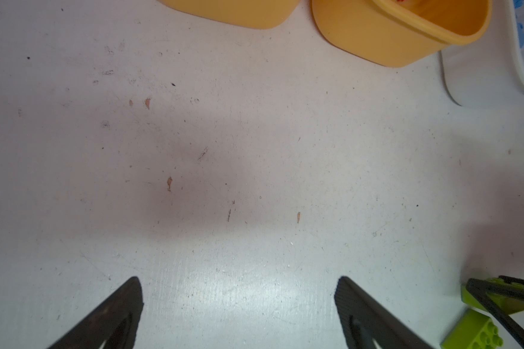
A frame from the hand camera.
Say how far the tool tip is from the small lime green lego located at (473, 341).
(A) 0.316 m (B) 1.521 m (C) 0.693 m
Answer: A
